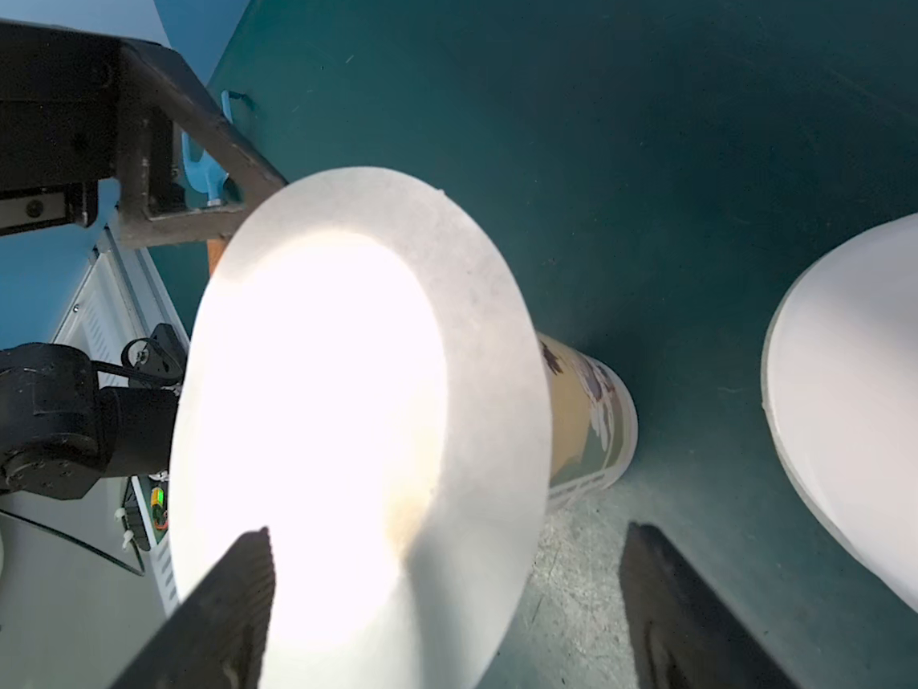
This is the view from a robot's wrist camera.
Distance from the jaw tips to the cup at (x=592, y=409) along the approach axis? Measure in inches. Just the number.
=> 3.7
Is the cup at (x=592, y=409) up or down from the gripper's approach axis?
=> down
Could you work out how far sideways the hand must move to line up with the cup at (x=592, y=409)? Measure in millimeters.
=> 57 right
